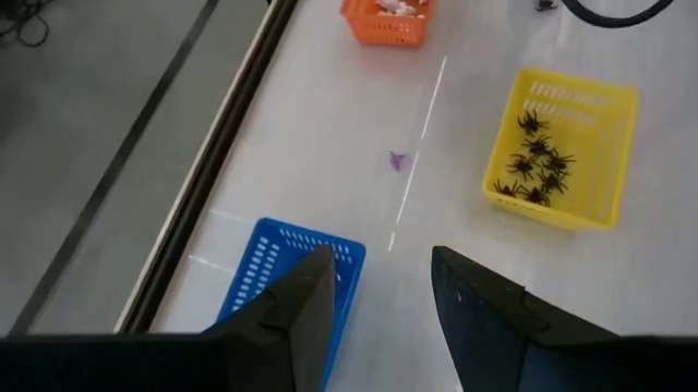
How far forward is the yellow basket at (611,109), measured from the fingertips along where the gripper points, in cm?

26.9 cm.

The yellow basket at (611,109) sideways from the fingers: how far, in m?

Right by 0.252 m.

